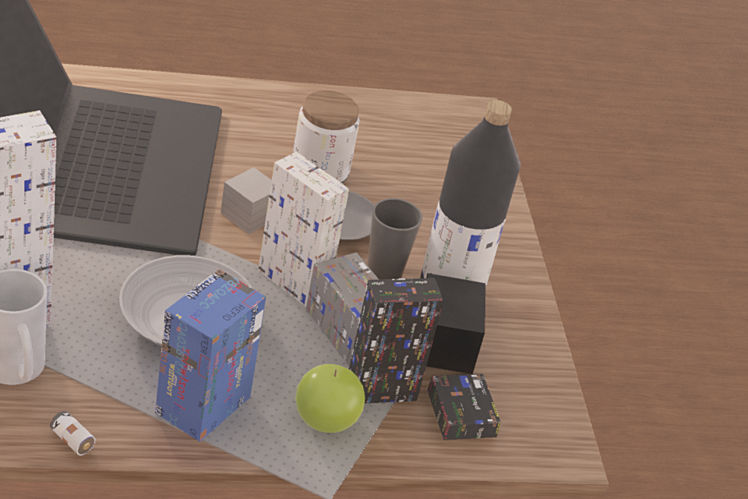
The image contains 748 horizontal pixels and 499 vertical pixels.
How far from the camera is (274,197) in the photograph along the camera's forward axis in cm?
182.2

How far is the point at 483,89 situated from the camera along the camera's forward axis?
12.765 feet

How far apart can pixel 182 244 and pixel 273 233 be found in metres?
0.13

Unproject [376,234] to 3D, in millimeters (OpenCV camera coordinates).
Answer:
(4, -20, 1869)

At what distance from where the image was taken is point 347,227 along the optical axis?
6.584 feet

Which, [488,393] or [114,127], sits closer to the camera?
[488,393]

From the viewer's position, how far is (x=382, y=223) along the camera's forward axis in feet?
6.08

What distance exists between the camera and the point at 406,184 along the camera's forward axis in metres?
2.11

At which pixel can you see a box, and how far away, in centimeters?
[301,224], 180.7 centimeters

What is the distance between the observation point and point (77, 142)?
6.672 feet

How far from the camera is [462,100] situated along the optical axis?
230.3cm

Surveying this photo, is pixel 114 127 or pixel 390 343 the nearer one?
pixel 390 343

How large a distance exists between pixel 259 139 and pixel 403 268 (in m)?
0.36

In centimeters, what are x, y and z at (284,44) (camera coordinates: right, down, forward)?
(-24.3, -55.2, 389.5)

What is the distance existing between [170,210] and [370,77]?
6.394ft

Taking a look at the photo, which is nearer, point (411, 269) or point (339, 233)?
point (339, 233)

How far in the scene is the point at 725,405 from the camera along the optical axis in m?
3.10

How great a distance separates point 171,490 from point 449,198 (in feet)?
3.67
